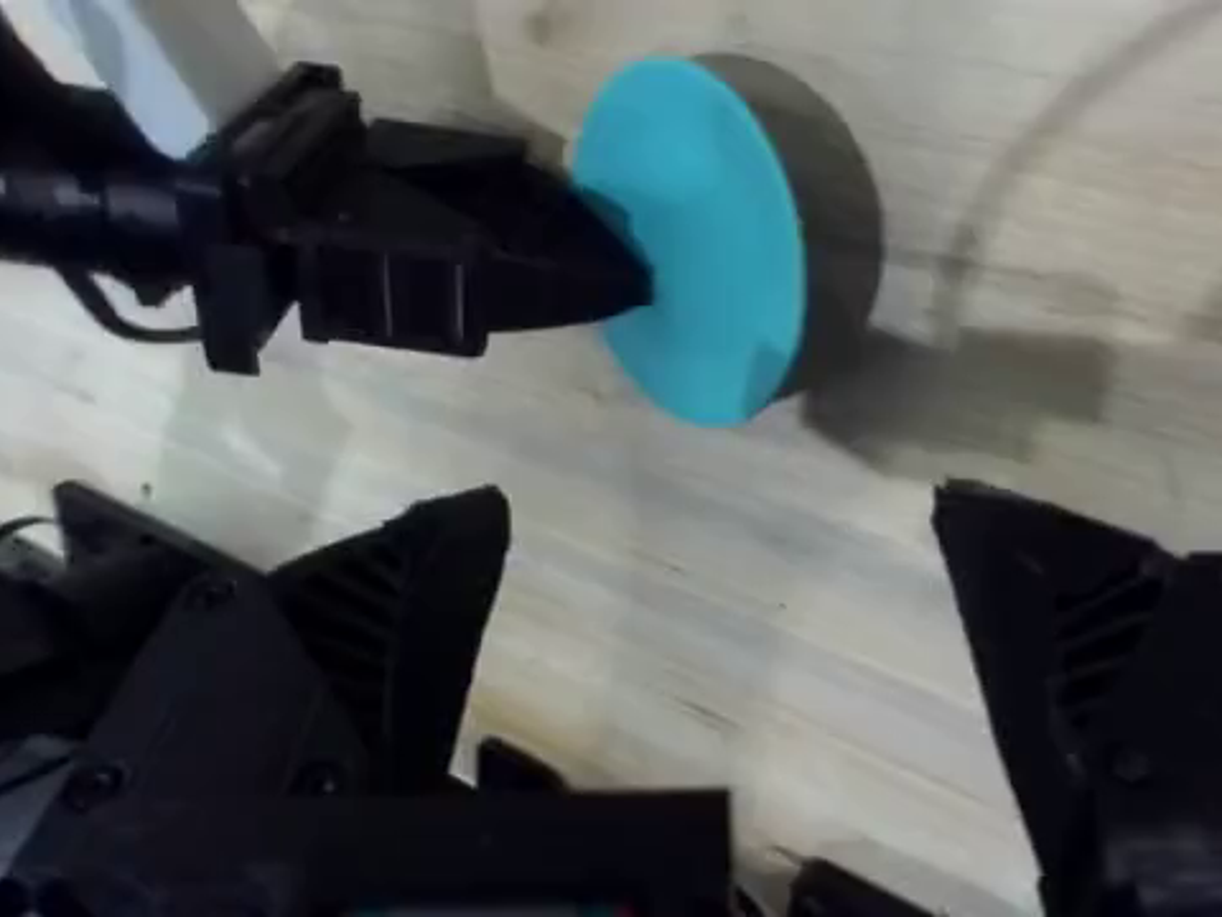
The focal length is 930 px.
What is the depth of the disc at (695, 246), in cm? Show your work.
True span ~ 11.1 cm
Edge pixels: (659, 60), (730, 425)
Apparent span = sqrt((730 - 659)**2 + (425 - 60)**2) = 372 px
Distance = focal length * true span / apparent span = 930 * 11.1 / 372 = 27.8 cm
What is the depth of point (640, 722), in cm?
40.6
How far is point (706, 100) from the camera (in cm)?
26.4
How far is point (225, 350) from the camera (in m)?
0.270
